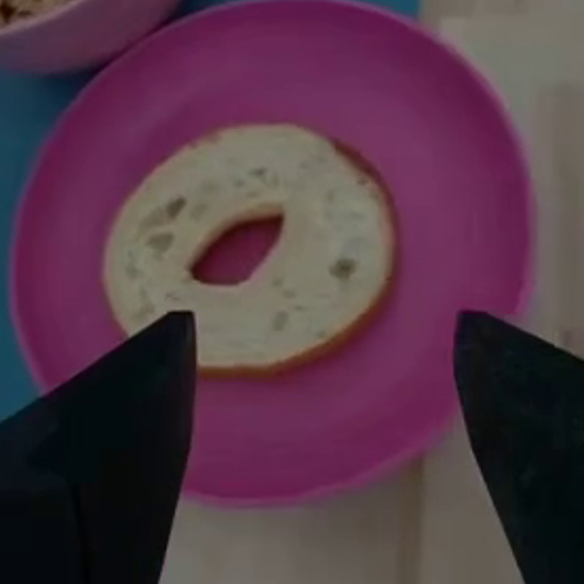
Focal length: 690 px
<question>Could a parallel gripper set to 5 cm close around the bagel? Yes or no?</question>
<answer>no</answer>
